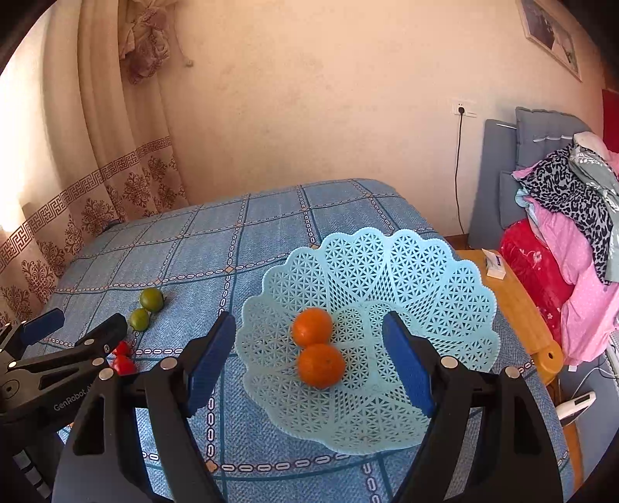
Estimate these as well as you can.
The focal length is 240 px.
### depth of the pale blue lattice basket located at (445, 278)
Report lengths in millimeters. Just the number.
206

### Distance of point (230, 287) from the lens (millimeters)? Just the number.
303

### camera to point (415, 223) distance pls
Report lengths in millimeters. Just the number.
365

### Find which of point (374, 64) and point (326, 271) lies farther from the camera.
point (374, 64)

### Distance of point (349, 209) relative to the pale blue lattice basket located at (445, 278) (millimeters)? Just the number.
236

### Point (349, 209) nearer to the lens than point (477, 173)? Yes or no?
Yes

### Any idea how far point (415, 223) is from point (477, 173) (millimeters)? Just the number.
1248

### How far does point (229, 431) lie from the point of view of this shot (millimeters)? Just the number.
158

